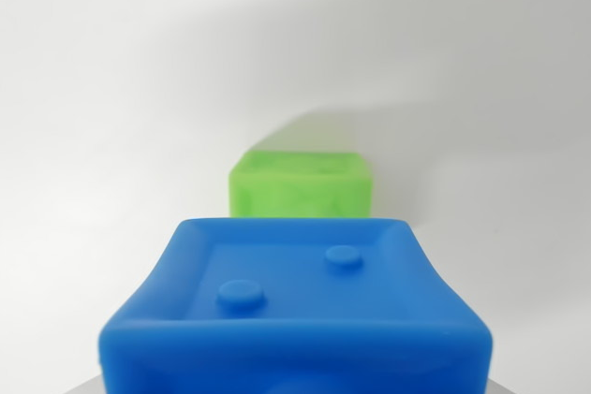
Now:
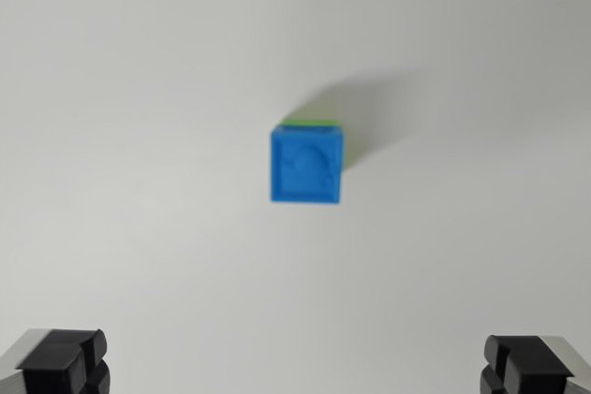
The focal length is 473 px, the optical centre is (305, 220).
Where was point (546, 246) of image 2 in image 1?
out of view
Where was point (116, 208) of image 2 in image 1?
out of view
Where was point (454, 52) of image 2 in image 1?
out of view
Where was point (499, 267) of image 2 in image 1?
out of view
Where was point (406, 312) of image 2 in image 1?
out of view
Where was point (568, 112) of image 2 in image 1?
out of view
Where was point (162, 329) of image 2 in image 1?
out of view
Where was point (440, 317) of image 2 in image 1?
out of view
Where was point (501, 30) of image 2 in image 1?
out of view
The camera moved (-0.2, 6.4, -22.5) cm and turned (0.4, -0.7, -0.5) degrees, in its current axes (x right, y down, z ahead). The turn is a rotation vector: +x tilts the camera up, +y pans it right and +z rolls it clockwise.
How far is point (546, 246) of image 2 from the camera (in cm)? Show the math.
Match in image 1: out of view, so can't triangulate
Depth ≈ 48.2 cm
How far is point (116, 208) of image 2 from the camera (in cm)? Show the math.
Match in image 1: out of view, so can't triangulate
Depth ≈ 47.9 cm
